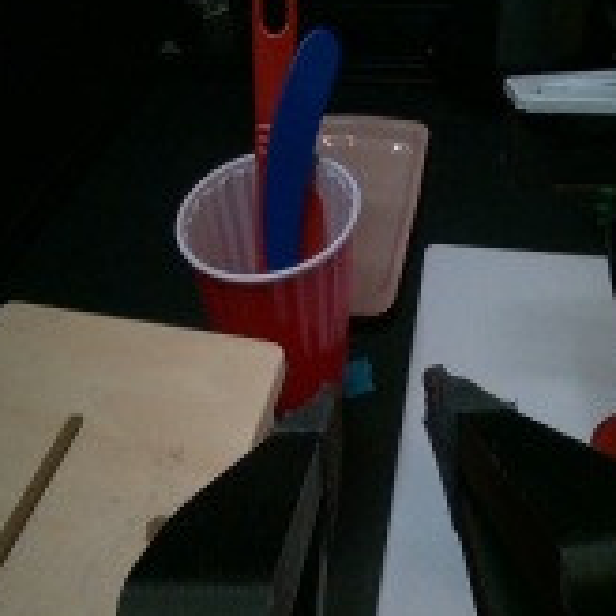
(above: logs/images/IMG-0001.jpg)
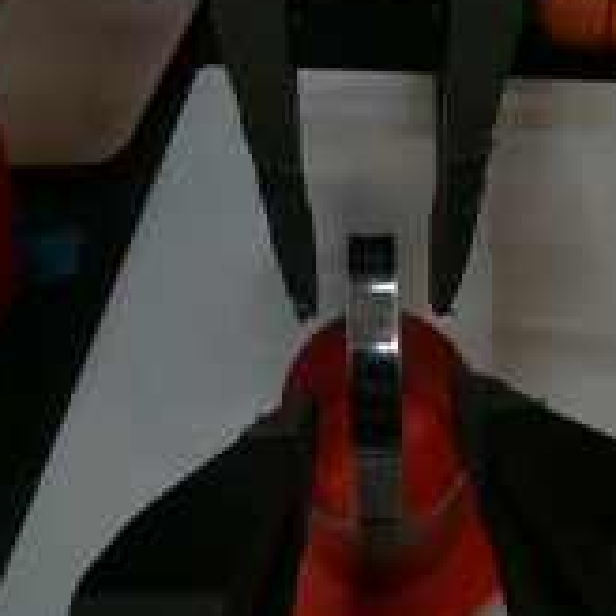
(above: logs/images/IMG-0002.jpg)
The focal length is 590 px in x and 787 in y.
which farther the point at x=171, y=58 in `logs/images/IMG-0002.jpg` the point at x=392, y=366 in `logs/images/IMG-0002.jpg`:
The point at x=171, y=58 in `logs/images/IMG-0002.jpg`
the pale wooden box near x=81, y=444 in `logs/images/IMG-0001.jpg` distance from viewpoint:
23 cm
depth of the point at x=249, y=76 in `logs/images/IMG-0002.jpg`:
16 cm
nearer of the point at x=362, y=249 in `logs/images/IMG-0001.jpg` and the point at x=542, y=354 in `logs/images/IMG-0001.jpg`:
The point at x=542, y=354 in `logs/images/IMG-0001.jpg`
